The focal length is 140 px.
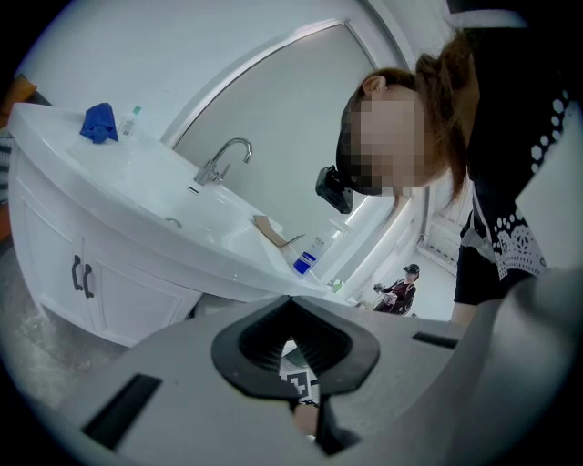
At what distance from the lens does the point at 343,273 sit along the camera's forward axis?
2006 mm

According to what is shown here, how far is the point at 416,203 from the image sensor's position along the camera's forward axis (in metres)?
2.03

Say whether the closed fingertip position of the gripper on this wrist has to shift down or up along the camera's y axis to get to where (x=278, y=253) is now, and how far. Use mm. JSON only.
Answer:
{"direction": "down", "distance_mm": 40}

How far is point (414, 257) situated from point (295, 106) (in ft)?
14.94

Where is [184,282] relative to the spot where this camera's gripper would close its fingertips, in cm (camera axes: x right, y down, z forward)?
(-23.8, 6.2, 13.9)

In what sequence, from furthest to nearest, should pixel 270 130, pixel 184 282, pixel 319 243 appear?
pixel 270 130
pixel 319 243
pixel 184 282

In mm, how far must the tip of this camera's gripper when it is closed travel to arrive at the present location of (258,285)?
210

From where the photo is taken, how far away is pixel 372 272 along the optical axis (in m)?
2.35

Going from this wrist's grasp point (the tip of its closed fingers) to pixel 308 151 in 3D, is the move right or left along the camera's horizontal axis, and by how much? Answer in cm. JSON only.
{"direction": "right", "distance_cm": 12.3}

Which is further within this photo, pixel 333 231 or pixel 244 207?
pixel 244 207

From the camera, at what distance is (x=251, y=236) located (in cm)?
56.0

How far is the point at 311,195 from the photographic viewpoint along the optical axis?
1064 mm

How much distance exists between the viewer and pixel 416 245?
10.156 feet

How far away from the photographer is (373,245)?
2.06m

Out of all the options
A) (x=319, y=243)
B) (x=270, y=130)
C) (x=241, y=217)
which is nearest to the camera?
(x=319, y=243)

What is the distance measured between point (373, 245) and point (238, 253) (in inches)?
86.35

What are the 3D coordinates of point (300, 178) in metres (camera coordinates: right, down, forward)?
(0.076, -0.370, 0.952)

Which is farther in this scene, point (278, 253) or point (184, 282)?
point (278, 253)

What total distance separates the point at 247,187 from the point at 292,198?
0.34 metres

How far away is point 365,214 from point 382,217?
0.865 feet

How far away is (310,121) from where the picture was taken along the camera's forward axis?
0.77 m

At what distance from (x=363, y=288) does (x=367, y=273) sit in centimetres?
71.8

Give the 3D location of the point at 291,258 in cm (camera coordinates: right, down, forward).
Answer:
(0.6, 11.5, 56.6)

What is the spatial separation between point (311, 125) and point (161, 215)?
3.197 ft

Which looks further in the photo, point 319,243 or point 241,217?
point 241,217

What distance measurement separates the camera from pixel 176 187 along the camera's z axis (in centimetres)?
41.8

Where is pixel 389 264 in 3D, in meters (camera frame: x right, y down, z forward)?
(2.159, 0.738, 2.561)
